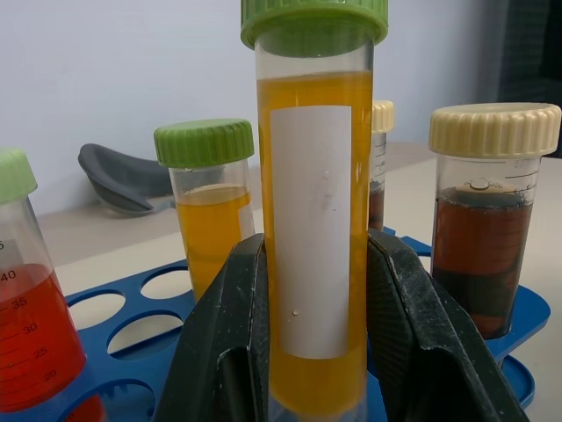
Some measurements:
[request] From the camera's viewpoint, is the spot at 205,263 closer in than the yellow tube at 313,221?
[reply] no
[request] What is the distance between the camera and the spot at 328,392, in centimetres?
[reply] 8.5 centimetres
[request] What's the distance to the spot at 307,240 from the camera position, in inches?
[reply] 3.0 inches
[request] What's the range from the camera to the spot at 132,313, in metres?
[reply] 0.150 metres
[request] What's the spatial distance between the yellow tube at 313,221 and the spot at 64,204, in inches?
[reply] 18.9 inches
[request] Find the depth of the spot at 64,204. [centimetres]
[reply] 45.4 centimetres
